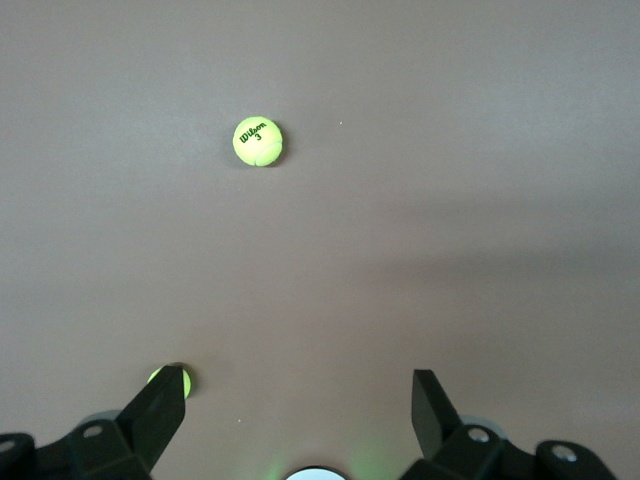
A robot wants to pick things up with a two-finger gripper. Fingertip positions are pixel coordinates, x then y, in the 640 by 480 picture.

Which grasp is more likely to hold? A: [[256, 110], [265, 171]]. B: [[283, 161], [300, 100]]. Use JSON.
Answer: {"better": "A", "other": "slips"}

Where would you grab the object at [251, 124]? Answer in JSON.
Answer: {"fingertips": [[250, 171], [267, 111]]}

